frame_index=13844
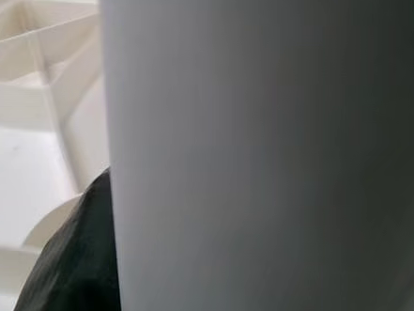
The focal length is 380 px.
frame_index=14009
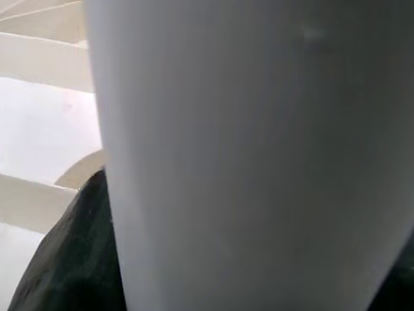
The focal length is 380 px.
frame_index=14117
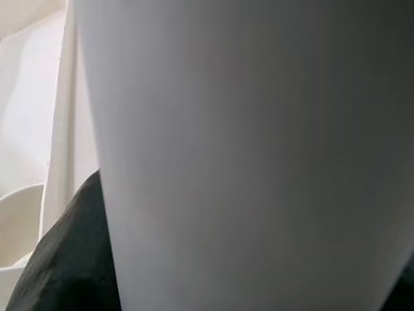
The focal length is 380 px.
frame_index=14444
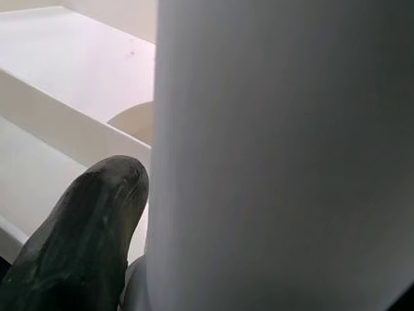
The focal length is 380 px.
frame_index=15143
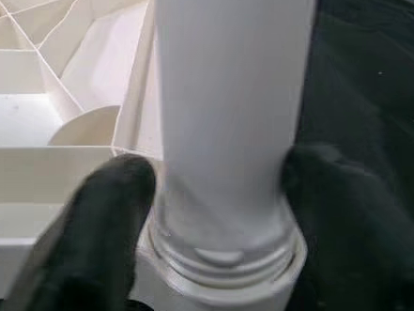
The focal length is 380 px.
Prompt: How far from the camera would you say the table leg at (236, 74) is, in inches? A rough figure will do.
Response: about 3 inches

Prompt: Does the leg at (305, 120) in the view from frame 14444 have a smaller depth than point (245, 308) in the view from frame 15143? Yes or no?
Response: yes

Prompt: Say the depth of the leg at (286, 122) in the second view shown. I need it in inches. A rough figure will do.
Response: about 2 inches

